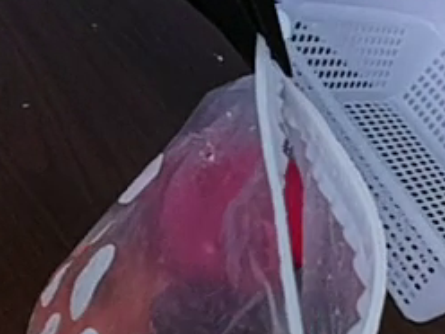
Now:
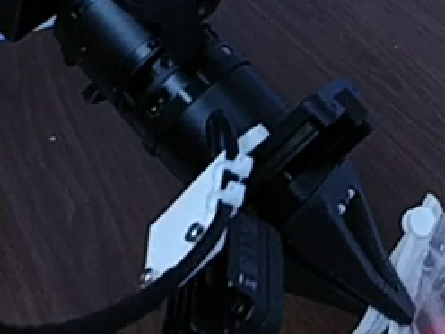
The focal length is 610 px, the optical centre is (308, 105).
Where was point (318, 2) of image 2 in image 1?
out of view
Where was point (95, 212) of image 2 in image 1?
out of view
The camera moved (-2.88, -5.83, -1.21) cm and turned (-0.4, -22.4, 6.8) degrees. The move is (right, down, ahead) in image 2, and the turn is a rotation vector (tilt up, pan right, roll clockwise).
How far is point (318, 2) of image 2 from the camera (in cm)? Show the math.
Match in image 1: out of view, so can't triangulate
Depth by eye: about 79.5 cm
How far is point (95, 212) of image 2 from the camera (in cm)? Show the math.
Match in image 1: out of view, so can't triangulate
Depth by eye: about 50.3 cm
